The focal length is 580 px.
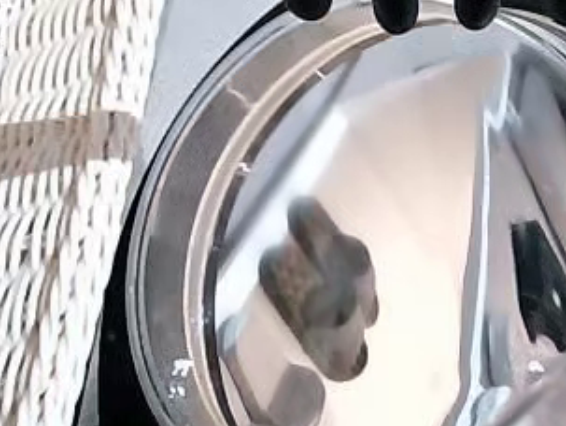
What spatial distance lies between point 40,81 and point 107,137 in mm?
47

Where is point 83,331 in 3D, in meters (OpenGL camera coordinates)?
(-0.064, -0.039, -0.216)

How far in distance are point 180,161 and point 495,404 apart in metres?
0.20

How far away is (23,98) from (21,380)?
11.2cm

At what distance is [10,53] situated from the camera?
0.27 metres

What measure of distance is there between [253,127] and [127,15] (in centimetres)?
10.2

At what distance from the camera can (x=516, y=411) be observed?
232 mm

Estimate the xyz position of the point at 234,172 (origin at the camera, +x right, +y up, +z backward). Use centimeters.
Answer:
(-2.6, 2.3, -33.9)

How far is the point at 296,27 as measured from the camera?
313mm

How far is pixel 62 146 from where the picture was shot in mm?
240

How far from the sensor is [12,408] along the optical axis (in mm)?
208

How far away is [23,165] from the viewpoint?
0.799 ft

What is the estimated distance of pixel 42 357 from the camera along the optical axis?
0.686 ft

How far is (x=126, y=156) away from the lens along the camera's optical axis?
9.32 inches

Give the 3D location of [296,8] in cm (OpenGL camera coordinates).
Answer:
(0.4, 5.7, -16.3)

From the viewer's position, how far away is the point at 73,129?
241 millimetres
